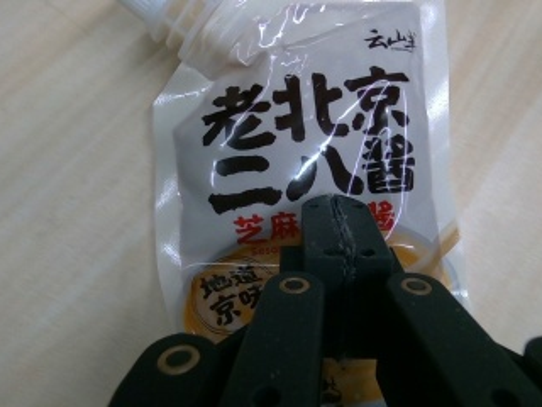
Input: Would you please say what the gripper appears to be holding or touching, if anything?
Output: Possibly the sauce pouch, though contact is unclear
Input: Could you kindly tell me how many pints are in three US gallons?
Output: There are 24 US pints in three US gallons.
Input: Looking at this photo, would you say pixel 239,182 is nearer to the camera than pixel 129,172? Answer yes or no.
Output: Yes
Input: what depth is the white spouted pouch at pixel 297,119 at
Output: Measured from the camera, the white spouted pouch at pixel 297,119 is 9.4 cm away.
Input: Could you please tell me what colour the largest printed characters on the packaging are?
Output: Black
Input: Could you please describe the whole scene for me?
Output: A mostly white sauce pouch with a white plastic cap and Chinese lettering lies on a pale, wood-grained surface. The dark jaws of a gripper reach in from the bottom of the photo and cover part of the pouch's lower half.
